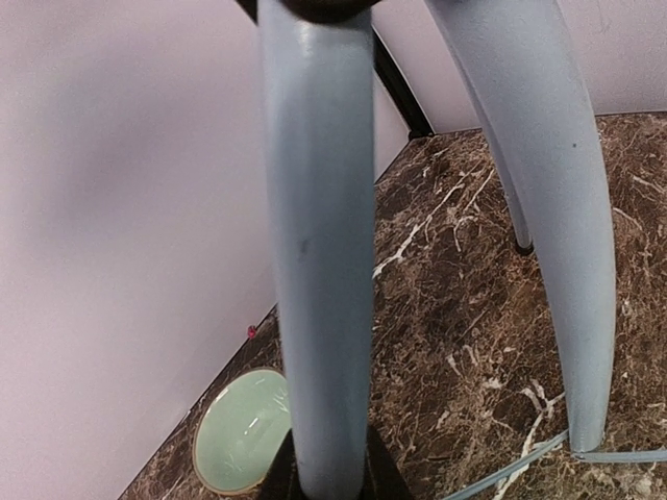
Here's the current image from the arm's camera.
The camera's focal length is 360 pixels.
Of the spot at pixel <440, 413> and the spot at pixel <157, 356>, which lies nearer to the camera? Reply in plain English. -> Should be the spot at pixel <440, 413>.
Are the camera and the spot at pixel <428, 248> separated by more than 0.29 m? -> yep
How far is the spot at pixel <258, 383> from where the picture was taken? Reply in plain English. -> Approximately 0.307 m.
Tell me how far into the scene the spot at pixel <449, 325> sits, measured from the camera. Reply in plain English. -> The spot at pixel <449, 325> sits about 0.301 m away.
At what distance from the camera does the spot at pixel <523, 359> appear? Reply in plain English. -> The spot at pixel <523, 359> sits about 0.233 m away.
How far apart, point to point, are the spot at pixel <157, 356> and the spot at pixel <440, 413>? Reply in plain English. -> Just about 0.362 m.
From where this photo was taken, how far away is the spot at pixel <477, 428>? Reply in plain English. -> Its depth is about 0.217 m.
